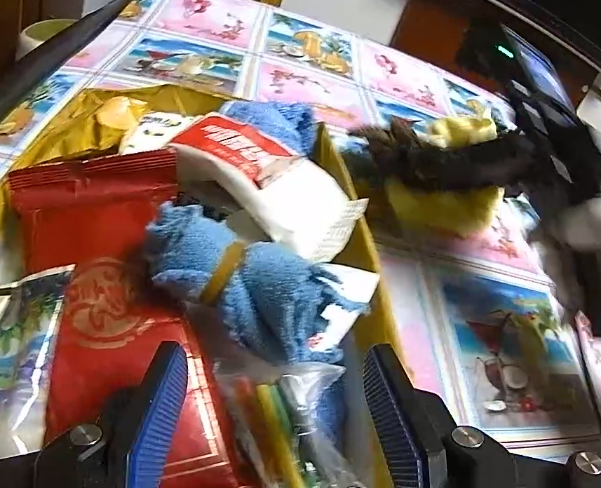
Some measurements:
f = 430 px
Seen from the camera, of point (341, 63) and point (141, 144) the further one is point (341, 63).
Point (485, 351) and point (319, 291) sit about 0.170 m from each other.
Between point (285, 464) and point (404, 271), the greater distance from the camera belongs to point (404, 271).
